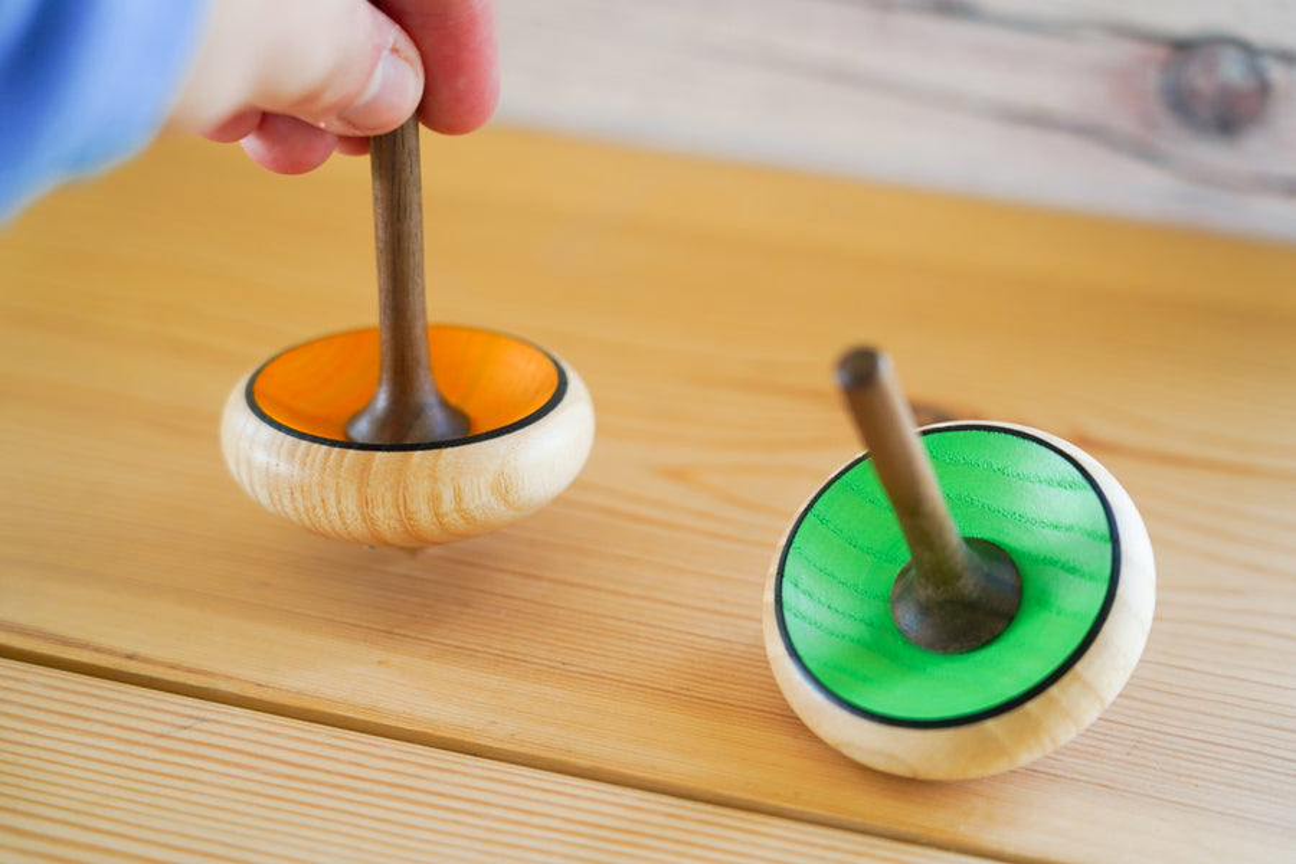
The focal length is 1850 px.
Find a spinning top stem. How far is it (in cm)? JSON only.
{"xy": [402, 307], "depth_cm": 31.0}
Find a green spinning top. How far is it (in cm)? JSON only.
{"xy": [955, 592], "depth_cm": 26.9}
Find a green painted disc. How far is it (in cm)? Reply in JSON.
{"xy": [876, 552], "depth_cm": 28.7}
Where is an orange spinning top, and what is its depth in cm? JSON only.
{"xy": [408, 408], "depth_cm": 31.1}
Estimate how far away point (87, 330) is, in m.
0.394
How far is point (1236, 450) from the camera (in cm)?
36.6
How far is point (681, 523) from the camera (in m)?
0.333
